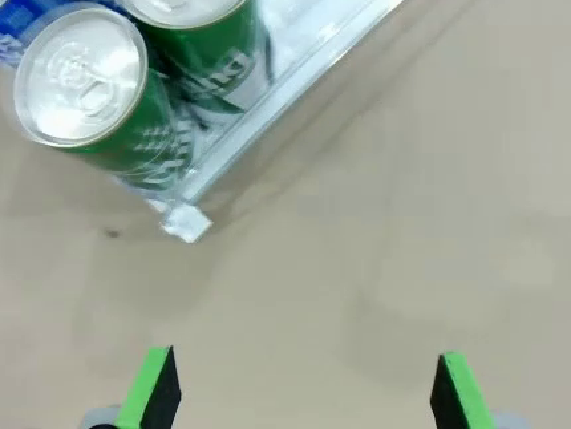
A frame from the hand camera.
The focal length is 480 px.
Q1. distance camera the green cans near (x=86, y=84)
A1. 15.0 cm

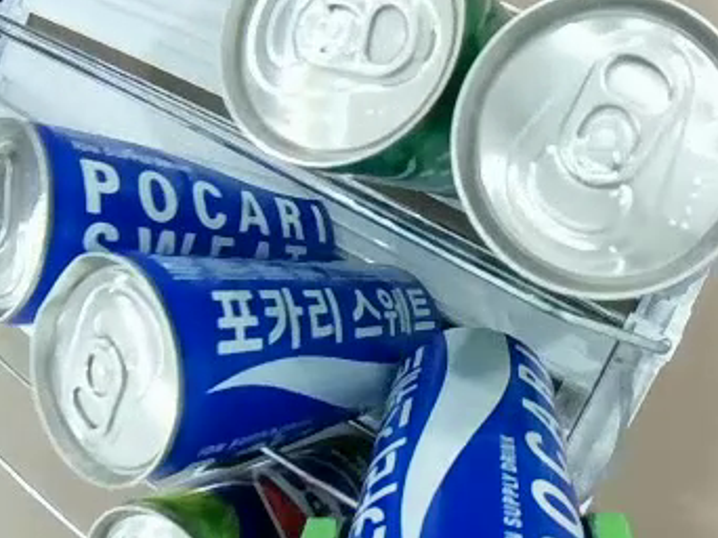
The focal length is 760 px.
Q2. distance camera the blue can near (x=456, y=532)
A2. 11.2 cm

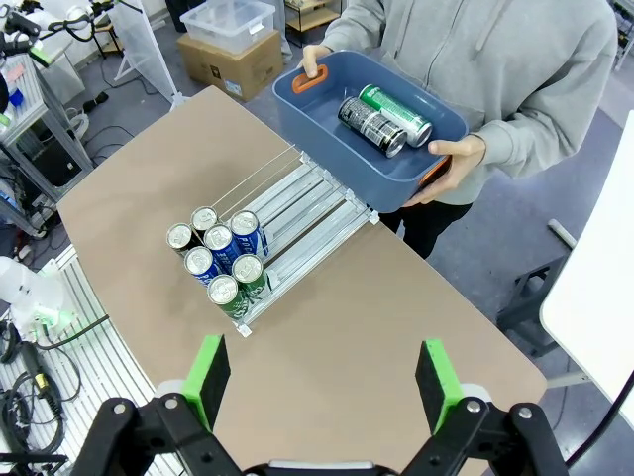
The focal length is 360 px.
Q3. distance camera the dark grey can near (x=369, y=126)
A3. 57.9 cm

